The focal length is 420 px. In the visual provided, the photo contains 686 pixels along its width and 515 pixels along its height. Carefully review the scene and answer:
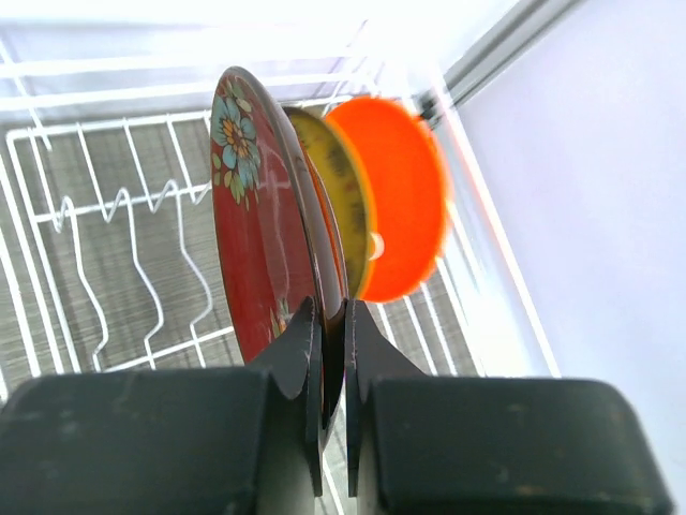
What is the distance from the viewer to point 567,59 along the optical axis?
368 millimetres

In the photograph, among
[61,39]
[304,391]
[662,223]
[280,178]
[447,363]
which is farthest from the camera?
[447,363]

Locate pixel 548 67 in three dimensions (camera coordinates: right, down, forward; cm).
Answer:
(18.8, -17.5, 38.5)

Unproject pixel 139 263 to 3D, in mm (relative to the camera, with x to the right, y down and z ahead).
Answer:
(-153, 5, 313)

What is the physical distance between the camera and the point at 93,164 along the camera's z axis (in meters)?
0.315

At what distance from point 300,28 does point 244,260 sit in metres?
0.202

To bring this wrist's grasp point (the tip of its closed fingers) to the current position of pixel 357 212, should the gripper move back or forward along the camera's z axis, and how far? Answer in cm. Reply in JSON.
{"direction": "forward", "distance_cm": 10.4}

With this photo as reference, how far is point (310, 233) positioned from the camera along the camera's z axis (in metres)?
0.118

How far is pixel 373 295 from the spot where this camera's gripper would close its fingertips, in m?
0.165

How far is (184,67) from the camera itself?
1.017ft

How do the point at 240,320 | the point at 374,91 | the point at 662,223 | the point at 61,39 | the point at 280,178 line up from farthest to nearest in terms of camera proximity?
the point at 374,91 > the point at 662,223 > the point at 61,39 > the point at 240,320 > the point at 280,178

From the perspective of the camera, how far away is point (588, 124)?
36.7cm

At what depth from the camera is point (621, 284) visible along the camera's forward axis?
37.7cm

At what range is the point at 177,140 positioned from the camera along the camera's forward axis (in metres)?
0.345

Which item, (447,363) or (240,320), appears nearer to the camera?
(240,320)

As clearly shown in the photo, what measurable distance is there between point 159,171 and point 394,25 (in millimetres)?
225

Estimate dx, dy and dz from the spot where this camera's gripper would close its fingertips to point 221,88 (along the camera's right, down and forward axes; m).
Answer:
(-0.049, -0.089, 0.026)

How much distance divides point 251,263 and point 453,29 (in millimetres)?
315

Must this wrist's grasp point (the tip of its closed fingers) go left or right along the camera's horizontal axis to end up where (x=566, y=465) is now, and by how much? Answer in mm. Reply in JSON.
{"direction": "right", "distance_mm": 19}

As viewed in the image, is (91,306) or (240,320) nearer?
(240,320)

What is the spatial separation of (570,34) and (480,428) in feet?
1.409

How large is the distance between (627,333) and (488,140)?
237mm

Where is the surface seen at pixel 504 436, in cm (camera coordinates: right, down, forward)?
(1.2, 1.3, 3.1)

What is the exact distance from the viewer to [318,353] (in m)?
0.094

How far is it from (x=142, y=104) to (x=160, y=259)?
125 millimetres

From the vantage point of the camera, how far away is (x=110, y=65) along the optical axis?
27.6 centimetres

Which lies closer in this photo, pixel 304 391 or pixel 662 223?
pixel 304 391
